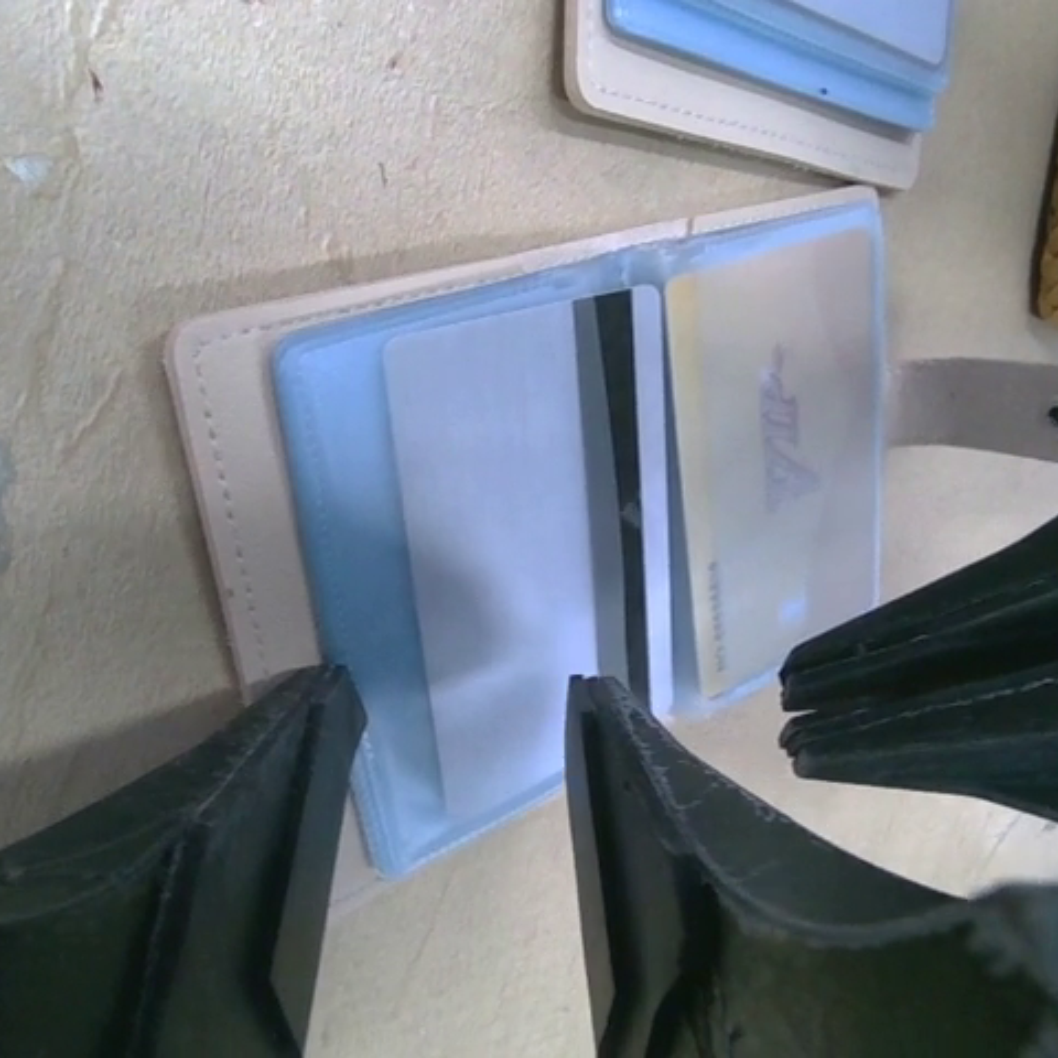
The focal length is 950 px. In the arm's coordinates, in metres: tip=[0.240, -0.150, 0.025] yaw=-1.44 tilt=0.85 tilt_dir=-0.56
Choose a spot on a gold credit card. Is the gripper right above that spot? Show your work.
Gold credit card: at (783, 472)
Where the gripper would land: (413, 665)
Error right in the image ≈ 0.086 m
Error up in the image ≈ 0.026 m
Image right, in the arm's axes = (cos(yaw), sin(yaw)) = (cos(-1.44), sin(-1.44)) = (0.130, -0.991)
Image up, in the arm's axes = (-sin(yaw), cos(yaw)) = (0.991, 0.130)
Move = error right × image right + error up × image up = 0.086 × (0.130, -0.991) + 0.026 × (0.991, 0.130) = (0.037, -0.082) m
Target = tip + move = (0.240, -0.150) + (0.037, -0.082) = (0.277, -0.232) m
Distance to move = √(0.037² + (-0.082)²) = 0.090 m
Lined up (within 0.02 m)? 0.090 ≥ 0.02, so no
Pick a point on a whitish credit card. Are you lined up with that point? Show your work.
Whitish credit card: at (497, 508)
Where the gripper would land: (413, 665)
Error right in the image ≈ 0.014 m
Error up in the image ≈ 0.025 m
Image right, in the arm's axes = (cos(yaw), sin(yaw)) = (cos(-1.44), sin(-1.44)) = (0.130, -0.991)
Image up, in the arm's axes = (-sin(yaw), cos(yaw)) = (0.991, 0.130)
Move = error right × image right + error up × image up = 0.014 × (0.130, -0.991) + 0.025 × (0.991, 0.130) = (0.027, -0.011) m
Target = tip + move = (0.240, -0.150) + (0.027, -0.011) = (0.267, -0.161) m
Distance to move = √(0.027² + (-0.011)²) = 0.029 m
Lined up (within 0.02 m)? 0.029 ≥ 0.02, so no
